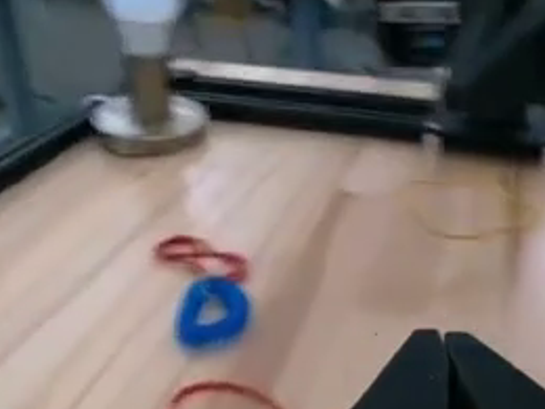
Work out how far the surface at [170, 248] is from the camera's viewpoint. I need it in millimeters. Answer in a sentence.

The distance from the camera to the surface at [170, 248] is 477 mm.

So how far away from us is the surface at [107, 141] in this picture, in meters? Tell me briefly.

The depth of the surface at [107, 141] is 0.626 m.

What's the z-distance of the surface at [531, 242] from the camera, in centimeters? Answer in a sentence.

Seen from the camera, the surface at [531, 242] lies at a depth of 46.2 cm.

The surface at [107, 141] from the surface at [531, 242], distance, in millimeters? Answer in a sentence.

The direct distance between the surface at [107, 141] and the surface at [531, 242] works out to 372 mm.

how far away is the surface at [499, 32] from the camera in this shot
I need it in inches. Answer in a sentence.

Looking through the camera, the surface at [499, 32] is about 9.6 in away.

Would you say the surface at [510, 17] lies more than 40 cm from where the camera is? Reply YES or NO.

NO

